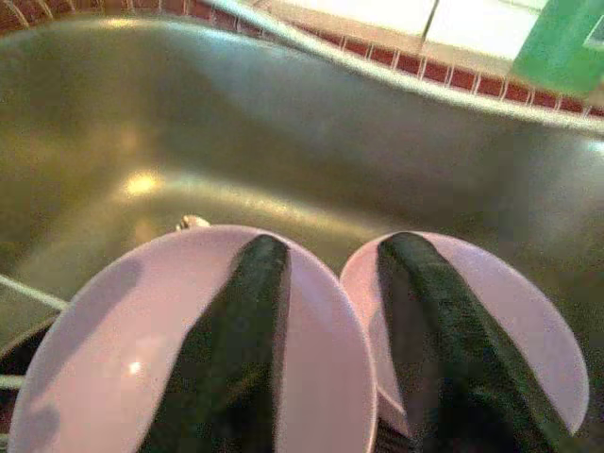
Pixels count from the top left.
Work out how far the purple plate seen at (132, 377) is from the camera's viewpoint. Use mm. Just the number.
187
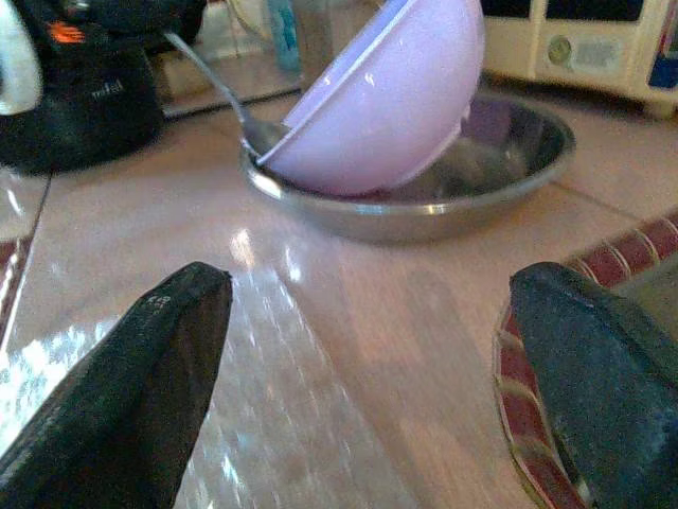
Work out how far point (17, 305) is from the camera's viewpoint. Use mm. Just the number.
200
